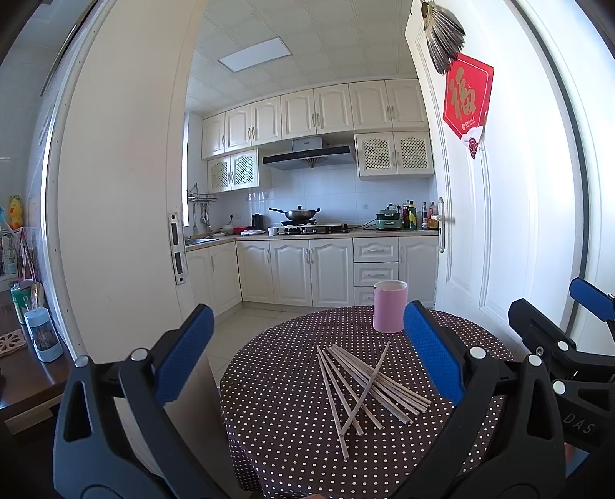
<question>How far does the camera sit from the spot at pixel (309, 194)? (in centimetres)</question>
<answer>approximately 260 centimetres</answer>
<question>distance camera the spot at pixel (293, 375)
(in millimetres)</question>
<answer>approximately 371 millimetres</answer>
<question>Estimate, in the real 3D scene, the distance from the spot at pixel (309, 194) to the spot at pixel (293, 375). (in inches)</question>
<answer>approximately 92 inches</answer>
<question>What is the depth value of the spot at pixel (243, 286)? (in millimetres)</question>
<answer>approximately 2411 millimetres</answer>
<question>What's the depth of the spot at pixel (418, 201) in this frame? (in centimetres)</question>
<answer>approximately 227 centimetres</answer>
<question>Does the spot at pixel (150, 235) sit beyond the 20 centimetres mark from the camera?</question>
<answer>yep</answer>
